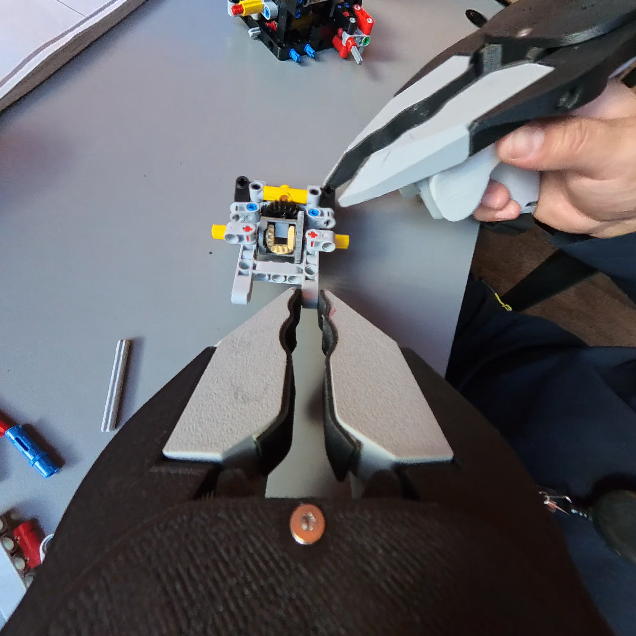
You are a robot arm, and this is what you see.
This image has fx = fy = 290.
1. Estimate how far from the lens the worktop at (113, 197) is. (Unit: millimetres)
156 millimetres.
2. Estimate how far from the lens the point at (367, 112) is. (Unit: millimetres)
242 millimetres.
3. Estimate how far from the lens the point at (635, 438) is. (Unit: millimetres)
162 millimetres.
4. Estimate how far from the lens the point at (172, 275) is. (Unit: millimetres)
152 millimetres.
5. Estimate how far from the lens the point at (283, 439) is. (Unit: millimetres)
75 millimetres.
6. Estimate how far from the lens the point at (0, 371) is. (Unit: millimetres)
118 millimetres.
